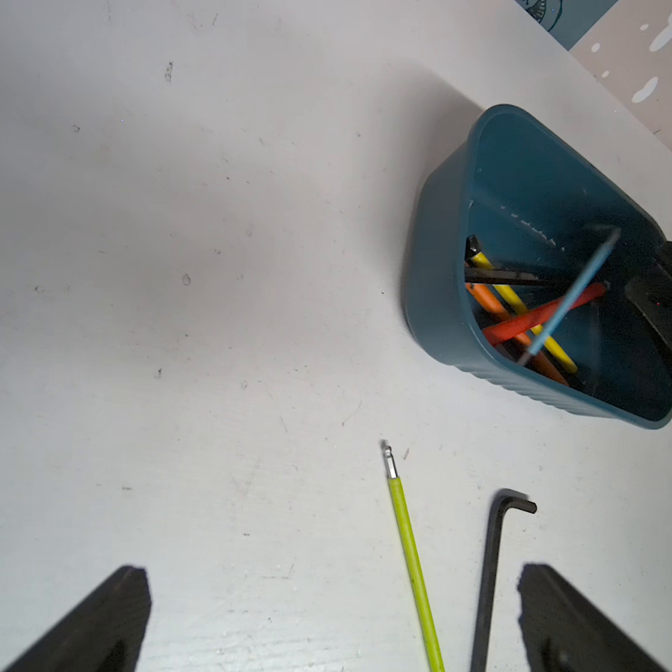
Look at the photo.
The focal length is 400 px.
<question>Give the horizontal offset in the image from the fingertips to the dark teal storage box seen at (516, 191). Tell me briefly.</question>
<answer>Probably 14.0 cm to the right.</answer>
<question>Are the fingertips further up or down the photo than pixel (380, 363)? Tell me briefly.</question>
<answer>In the photo, the fingertips appear further down.</answer>
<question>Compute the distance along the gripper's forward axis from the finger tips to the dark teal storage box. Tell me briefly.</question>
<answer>26.7 cm from the fingertips.</answer>
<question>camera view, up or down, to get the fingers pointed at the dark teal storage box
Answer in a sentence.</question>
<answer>Camera frame says up.</answer>
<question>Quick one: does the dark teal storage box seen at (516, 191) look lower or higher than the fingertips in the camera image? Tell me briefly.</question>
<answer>In the camera image, the dark teal storage box seen at (516, 191) appears higher than the fingertips.</answer>
